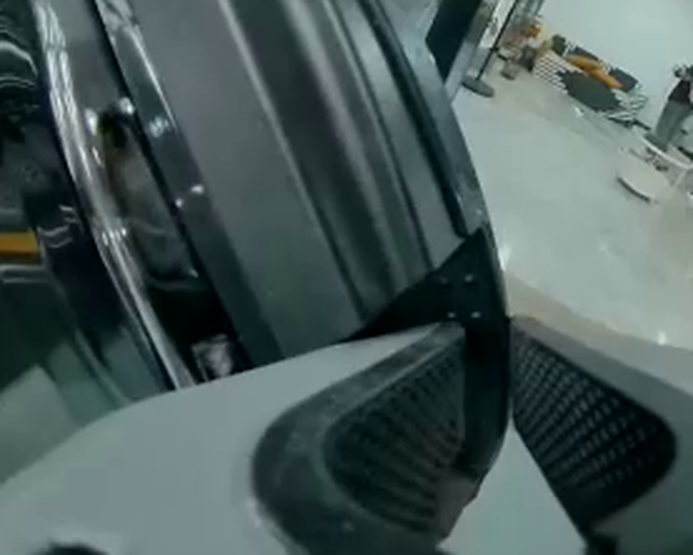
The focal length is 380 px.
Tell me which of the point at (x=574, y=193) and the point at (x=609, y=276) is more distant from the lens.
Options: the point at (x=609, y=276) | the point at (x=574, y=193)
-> the point at (x=574, y=193)
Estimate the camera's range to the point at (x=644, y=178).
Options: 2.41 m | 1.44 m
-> 2.41 m
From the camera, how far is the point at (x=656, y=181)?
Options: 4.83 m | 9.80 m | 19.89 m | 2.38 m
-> 2.38 m
